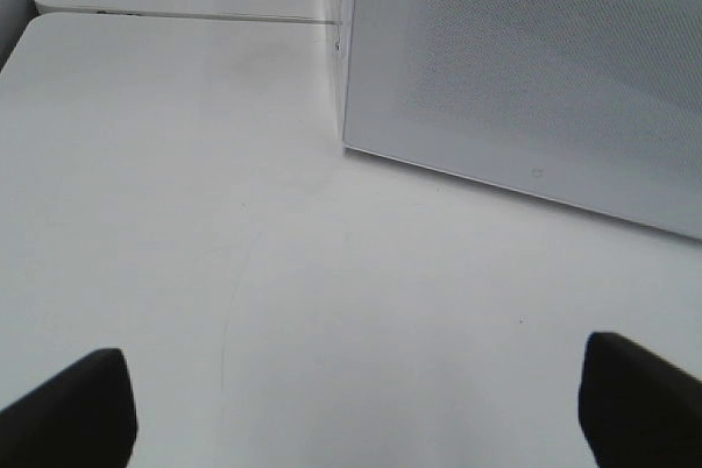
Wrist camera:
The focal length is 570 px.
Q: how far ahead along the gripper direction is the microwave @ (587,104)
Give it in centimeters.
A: 32.3 cm or so.
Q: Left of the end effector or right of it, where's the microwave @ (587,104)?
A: The answer is right.
